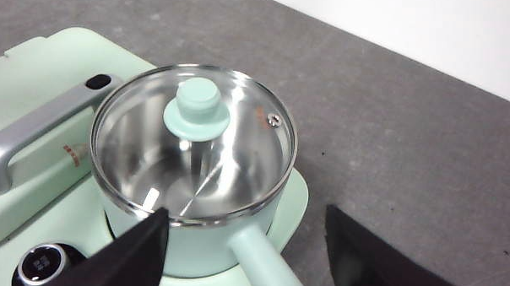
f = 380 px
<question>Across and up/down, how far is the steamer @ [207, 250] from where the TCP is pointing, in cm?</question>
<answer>left by 2.9 centimetres, down by 11.1 centimetres</answer>
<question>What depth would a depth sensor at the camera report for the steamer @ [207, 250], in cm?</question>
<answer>27.7 centimetres</answer>
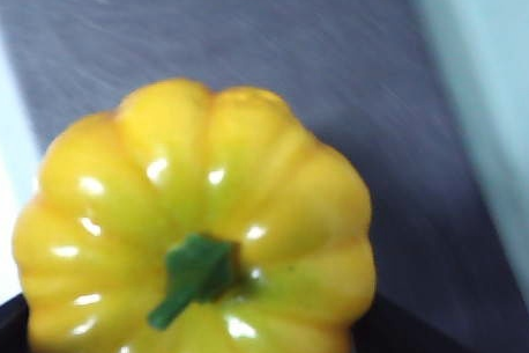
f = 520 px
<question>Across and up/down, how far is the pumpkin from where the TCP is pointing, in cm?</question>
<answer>left by 0.0 centimetres, up by 2.4 centimetres</answer>
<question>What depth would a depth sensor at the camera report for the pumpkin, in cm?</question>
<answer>9.3 centimetres</answer>
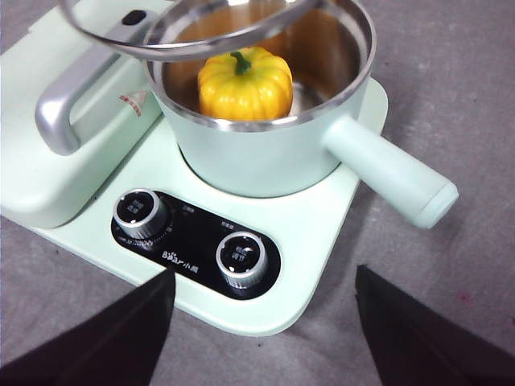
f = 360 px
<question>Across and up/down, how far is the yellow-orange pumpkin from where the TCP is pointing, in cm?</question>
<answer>left by 1.5 centimetres, up by 4.8 centimetres</answer>
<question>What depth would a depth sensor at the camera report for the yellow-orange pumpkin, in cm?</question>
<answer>28.1 centimetres</answer>
